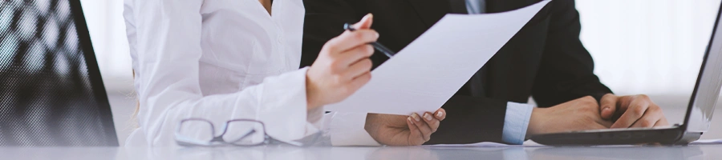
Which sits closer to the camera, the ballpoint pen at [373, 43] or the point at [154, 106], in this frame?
the ballpoint pen at [373, 43]

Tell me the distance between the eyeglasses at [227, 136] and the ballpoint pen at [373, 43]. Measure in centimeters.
32.4cm

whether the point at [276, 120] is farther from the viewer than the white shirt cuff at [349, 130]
no

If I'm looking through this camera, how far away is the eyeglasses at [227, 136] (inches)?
44.8in

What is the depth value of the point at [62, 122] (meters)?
1.202m

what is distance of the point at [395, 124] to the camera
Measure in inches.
49.3in

